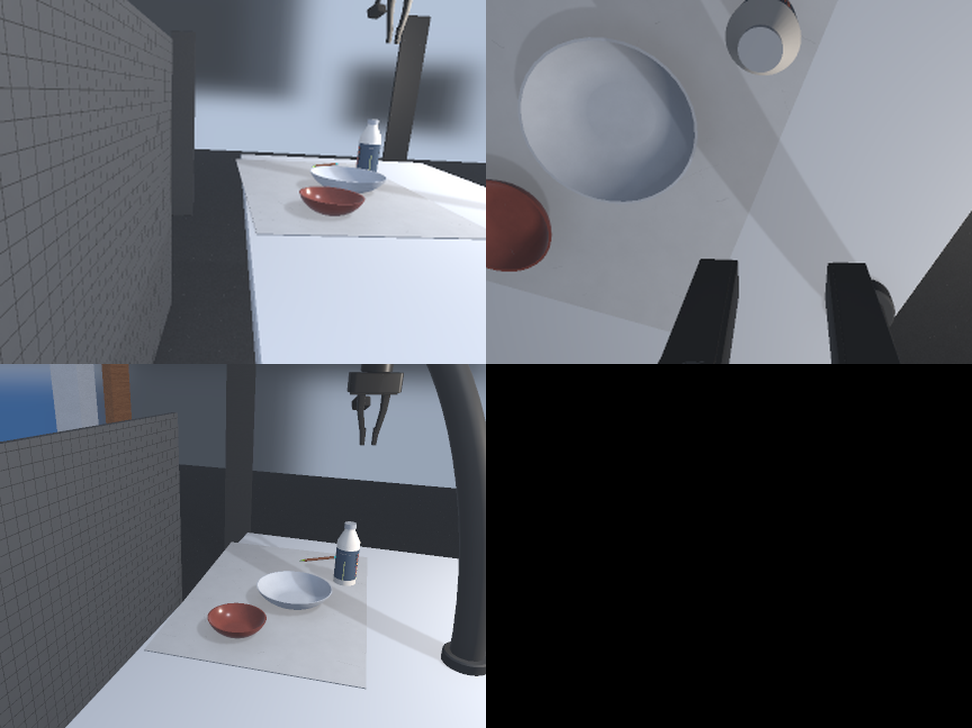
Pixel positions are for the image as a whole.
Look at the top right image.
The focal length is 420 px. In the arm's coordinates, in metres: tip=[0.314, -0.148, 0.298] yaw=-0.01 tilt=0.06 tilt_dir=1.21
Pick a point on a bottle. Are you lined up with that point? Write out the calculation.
Bottle: at (762, 39)
Going straight down, the gripper lands at: (780, 63)
Gap right in the picture ≈ -0.012 m
Gap up in the picture ≈ 0.023 m
Picture right, in the arm's axes = (cos(yaw), sin(yaw)) = (cos(-0.01), sin(-0.01)) = (1.000, -0.010)
Picture up, in the arm's axes = (-sin(yaw), cos(yaw)) = (0.010, 1.000)
Move = gap right × picture right + gap up × picture up = -0.012 × (1.000, -0.010) + 0.023 × (0.010, 1.000) = (-0.012, 0.023) m
New position = tip + move = (0.314, -0.148) + (-0.012, 0.023) = (0.302, -0.125) m
Length of the move = √((-0.012)² + 0.023²) = 0.026 m
Lined up (within 0.02 m)? 0.026 ≥ 0.02, so no
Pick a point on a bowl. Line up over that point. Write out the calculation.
Bowl: at (607, 120)
Going straight down, the gripper lands at: (780, 63)
Gap right in the picture ≈ -0.191 m
Gap up in the picture ≈ -0.094 m
Picture right, in the arm's axes = (cos(yaw), sin(yaw)) = (cos(-0.01), sin(-0.01)) = (1.000, -0.010)
Picture up, in the arm's axes = (-sin(yaw), cos(yaw)) = (0.010, 1.000)
Move = gap right × picture right + gap up × picture up = -0.191 × (1.000, -0.010) + (-0.094) × (0.010, 1.000) = (-0.192, -0.092) m
New position = tip + move = (0.314, -0.148) + (-0.192, -0.092) = (0.122, -0.240) m
Length of the move = √((-0.192)² + (-0.092)²) = 0.213 m
Lined up already (within 0.02 m)? 0.213 ≥ 0.02, so no
